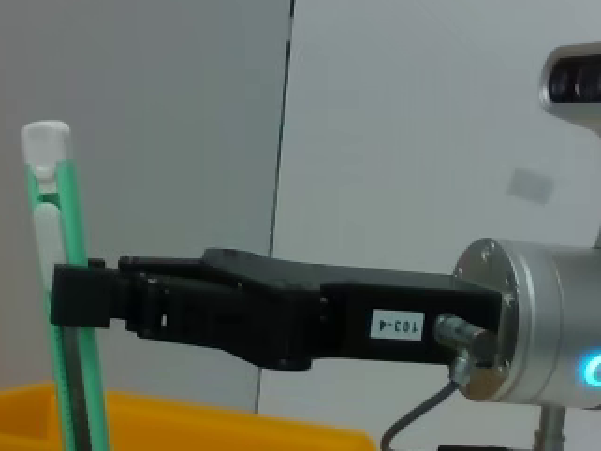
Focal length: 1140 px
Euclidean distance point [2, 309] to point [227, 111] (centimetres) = 27.3
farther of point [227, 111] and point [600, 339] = point [227, 111]
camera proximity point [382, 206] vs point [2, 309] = point [2, 309]
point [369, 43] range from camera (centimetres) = 88.7
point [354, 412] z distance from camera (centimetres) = 88.4
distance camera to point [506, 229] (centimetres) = 85.1
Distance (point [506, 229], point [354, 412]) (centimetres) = 18.2
